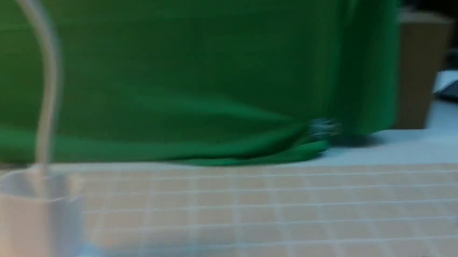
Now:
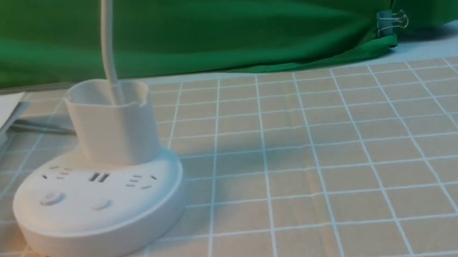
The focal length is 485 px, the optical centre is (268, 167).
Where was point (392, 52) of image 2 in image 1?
[322, 155]
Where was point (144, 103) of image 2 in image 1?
[73, 198]
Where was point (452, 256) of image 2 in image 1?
out of view
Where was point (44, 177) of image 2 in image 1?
out of view
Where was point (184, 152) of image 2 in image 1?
[110, 245]
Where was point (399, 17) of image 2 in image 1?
[331, 125]
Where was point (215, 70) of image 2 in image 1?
[152, 160]
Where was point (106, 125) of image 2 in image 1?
[29, 220]
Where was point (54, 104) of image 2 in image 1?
out of view
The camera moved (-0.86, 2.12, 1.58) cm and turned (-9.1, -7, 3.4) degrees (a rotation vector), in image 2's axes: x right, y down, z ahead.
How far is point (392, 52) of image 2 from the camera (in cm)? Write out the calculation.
Same point in image 1: (322, 155)
Lens distortion: small
With the camera's turn undone = (322, 155) rotated by (9.1, 7, -3.4) degrees = (382, 71)
Shift in y = 71 - 52 = 19 px
Pixels from centre = 71 - 167 = -96 px
Depth = (focal length * move down - pixels from centre * move ahead) / shift = (485 * 2.12 - (-96) * 1.58) / 19 = (1028.2 - (-151.68)) / 19 = 1179.88 / 19 = 62.1 cm
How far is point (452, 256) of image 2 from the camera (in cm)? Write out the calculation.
Same point in image 1: out of view, so can't triangulate
Estimated depth: about 33.2 cm
